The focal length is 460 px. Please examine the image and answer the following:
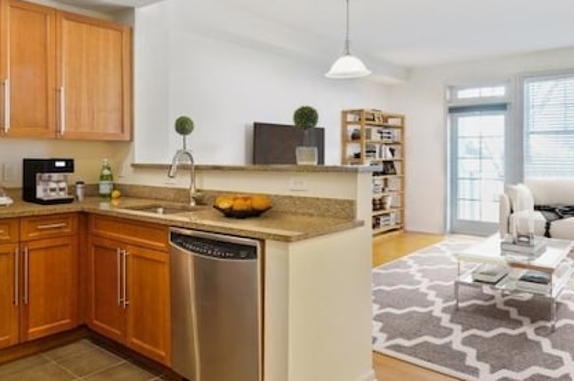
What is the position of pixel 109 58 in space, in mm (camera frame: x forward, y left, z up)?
(3313, 1343, 1000)

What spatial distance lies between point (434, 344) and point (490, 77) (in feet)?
16.8

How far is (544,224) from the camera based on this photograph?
549 centimetres

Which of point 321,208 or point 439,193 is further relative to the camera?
point 439,193

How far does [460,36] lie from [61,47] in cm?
468

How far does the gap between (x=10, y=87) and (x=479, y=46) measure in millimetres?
5723

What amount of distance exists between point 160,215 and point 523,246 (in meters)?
3.12

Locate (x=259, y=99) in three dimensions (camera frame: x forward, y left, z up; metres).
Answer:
(5.18, 0.32, 1.03)

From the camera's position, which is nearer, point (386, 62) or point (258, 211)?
point (258, 211)

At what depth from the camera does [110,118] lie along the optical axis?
3.35 metres

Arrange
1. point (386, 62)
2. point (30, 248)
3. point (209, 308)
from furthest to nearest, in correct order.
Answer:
point (386, 62) → point (30, 248) → point (209, 308)

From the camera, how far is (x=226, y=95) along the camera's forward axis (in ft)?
15.6

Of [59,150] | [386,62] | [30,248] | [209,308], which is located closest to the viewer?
[209,308]

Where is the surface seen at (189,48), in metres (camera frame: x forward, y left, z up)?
(4.32, 0.95, 1.37)

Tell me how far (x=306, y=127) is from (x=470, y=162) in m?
5.43

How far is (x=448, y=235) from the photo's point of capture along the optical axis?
7.35 m

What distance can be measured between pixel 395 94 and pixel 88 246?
628 centimetres

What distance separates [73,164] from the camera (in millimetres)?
3164

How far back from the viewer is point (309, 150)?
2.60 metres

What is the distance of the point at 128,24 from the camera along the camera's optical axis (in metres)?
3.44

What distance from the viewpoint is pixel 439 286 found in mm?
4503

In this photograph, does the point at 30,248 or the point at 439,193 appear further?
the point at 439,193

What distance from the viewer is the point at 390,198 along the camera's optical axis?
740 centimetres
